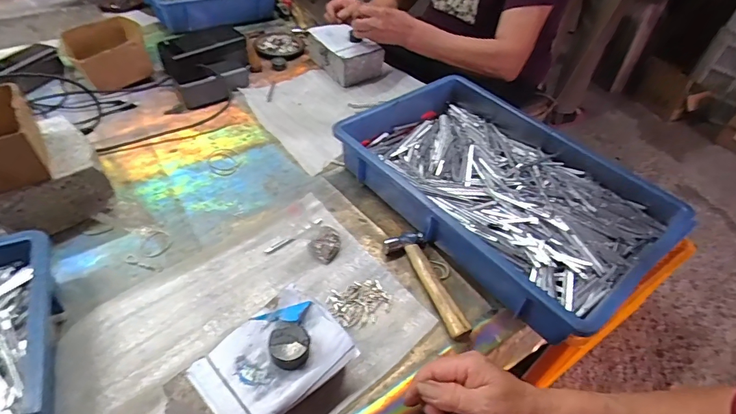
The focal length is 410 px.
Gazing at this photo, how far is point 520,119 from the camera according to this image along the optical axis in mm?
635

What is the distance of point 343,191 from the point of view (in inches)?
24.44

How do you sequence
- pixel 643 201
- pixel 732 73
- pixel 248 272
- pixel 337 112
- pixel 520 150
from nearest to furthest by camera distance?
1. pixel 248 272
2. pixel 643 201
3. pixel 520 150
4. pixel 337 112
5. pixel 732 73

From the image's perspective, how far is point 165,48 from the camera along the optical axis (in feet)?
2.395

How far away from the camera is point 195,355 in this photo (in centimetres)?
42.4

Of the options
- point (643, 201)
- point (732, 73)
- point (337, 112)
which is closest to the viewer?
point (643, 201)

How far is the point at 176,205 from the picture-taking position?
0.575 meters

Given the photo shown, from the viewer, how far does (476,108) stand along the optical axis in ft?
2.295

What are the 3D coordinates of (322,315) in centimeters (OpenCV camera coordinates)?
(-4.8, 11.4, 42.9)

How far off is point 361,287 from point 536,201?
0.265 meters

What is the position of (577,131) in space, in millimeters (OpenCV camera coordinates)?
(764, -275, 1476)

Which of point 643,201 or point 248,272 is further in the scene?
point 643,201

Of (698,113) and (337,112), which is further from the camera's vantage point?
(698,113)

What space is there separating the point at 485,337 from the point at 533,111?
71.8 cm

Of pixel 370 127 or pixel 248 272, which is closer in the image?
pixel 248 272

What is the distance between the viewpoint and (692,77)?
139.3cm

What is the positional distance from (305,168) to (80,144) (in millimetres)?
301

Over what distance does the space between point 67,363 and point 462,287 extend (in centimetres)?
43.7

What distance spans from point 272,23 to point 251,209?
0.599 metres

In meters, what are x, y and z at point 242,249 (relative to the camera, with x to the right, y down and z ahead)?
(-0.163, 0.055, 0.528)

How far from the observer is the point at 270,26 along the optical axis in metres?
0.962

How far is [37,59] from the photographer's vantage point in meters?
0.727

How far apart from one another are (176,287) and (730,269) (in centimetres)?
136.5
